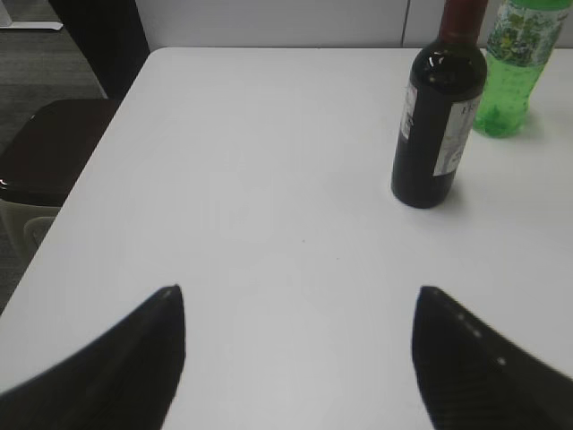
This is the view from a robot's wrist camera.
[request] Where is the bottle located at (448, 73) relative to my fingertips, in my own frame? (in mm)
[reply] right 116 mm, up 46 mm, forward 243 mm
